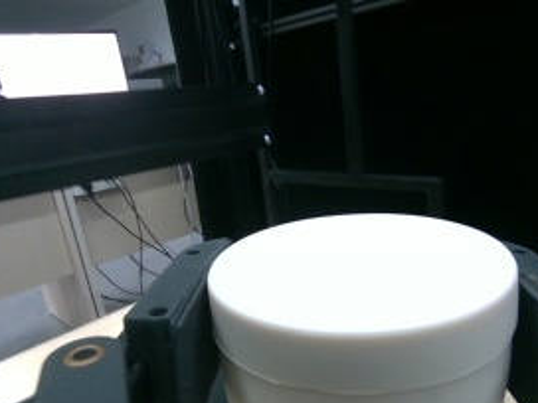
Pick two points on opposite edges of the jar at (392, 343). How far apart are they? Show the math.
True size ≈ 5.2 cm
Edge pixels: (216, 343), (511, 343)
Size in the image = 511 − 216 = 295 px
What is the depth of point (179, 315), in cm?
7.6
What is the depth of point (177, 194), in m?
1.690
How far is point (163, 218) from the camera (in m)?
1.658
